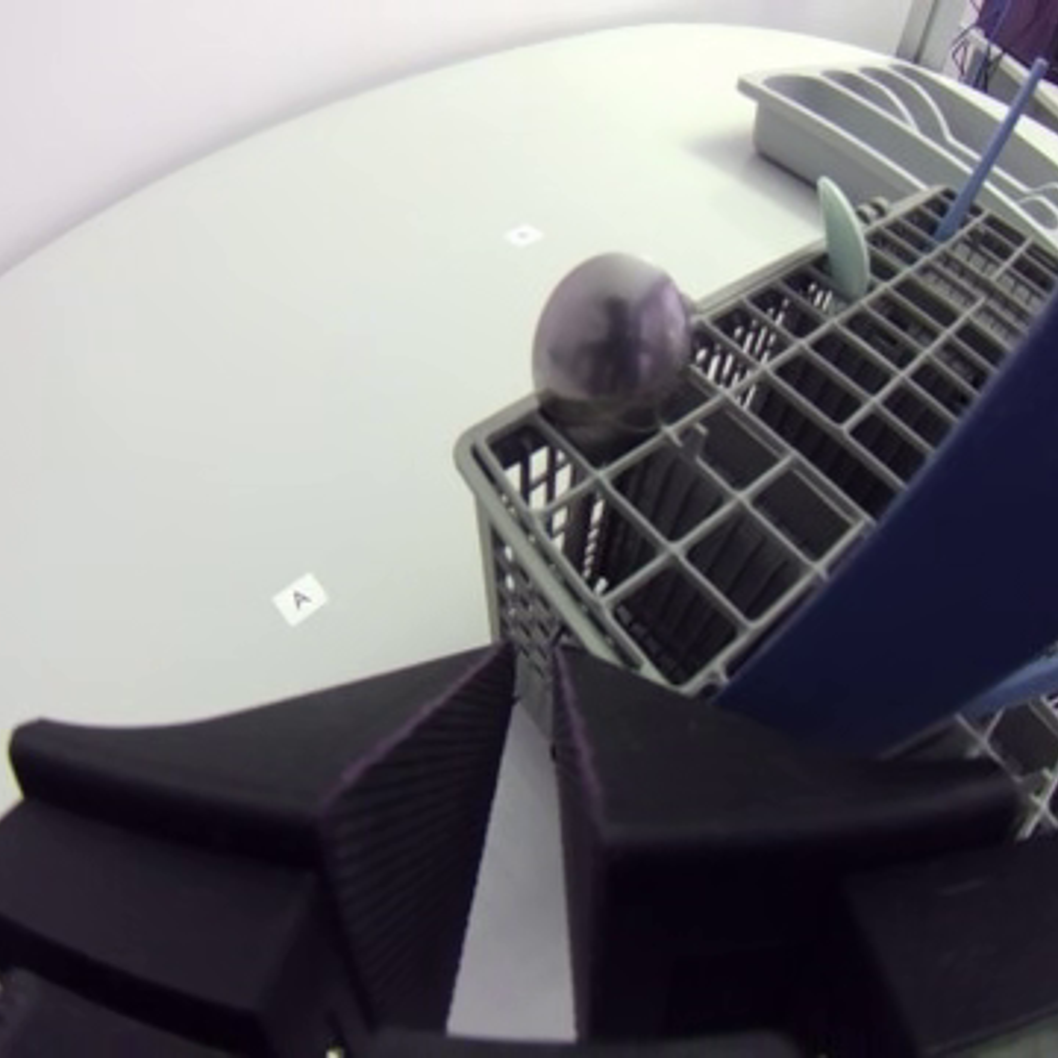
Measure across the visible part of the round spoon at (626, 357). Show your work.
Actual size: about 3.1 cm
Edges: (544, 302), (673, 388)
Apparent size = sqrt((673 - 544)^2 + (388 - 302)^2) = 155 px
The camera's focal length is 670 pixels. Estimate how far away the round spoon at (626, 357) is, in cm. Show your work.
Depth = focal length * actual size / apparent size = 670 * 3.1 / 155 = 13.4 cm
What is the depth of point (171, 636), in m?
0.210
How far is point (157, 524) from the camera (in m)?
0.235
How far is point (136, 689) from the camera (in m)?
0.196
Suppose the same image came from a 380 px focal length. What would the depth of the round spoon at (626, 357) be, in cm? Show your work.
Depth = focal length * actual size / apparent size = 380 * 3.1 / 155 = 7.6 cm
